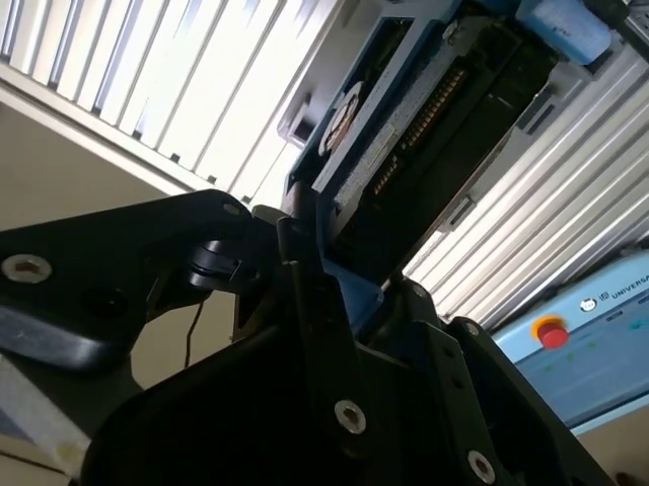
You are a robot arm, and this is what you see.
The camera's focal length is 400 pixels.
The point at (451, 198) lies at roughly five inches from the camera.
A string stretched from the point at (451, 198) to the point at (467, 281) would measure fifteen inches.
The camera sees the point at (339, 231) at a depth of five inches.
The picture puts the point at (249, 322) at a depth of four inches.
Of the point at (277, 109) and the point at (472, 402), the shallower in depth is the point at (472, 402).
